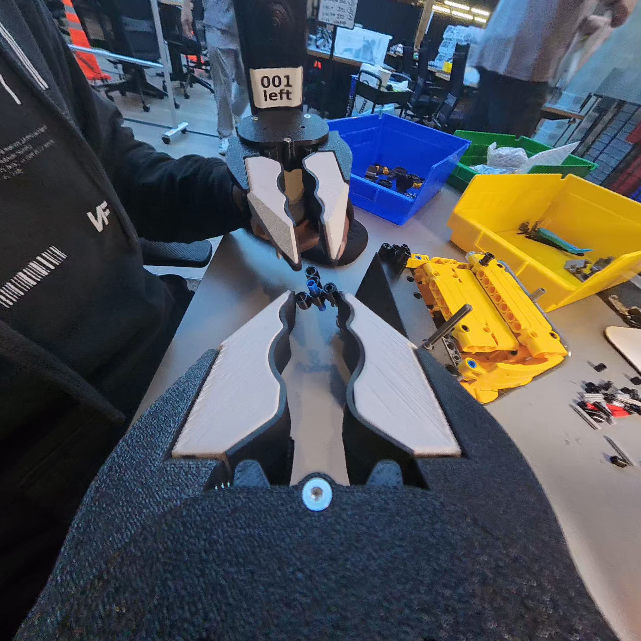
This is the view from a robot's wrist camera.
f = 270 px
Question: The blue pin near (313, 289) is how far from the blue bin near (399, 166)?
Answer: 66.2 cm

Question: Camera distance of the blue bin near (399, 166)?
Answer: 66.2 cm

Question: Quick check: how far is the surface at (253, 296) from the dark jacket near (69, 208)?
Answer: 15.8 cm

Question: In this image, which is closer: the blue pin near (313, 289) or the surface at (608, 332)?
Answer: the blue pin near (313, 289)

Question: How far off is the dark jacket near (69, 208) from whoever took this picture?
Answer: 18.9 cm

Question: What is the Euclidean distance between the surface at (608, 332) and the surface at (44, 409)?
Answer: 57.8 cm

Question: distance camera the surface at (263, 394)
Answer: 7.7 cm

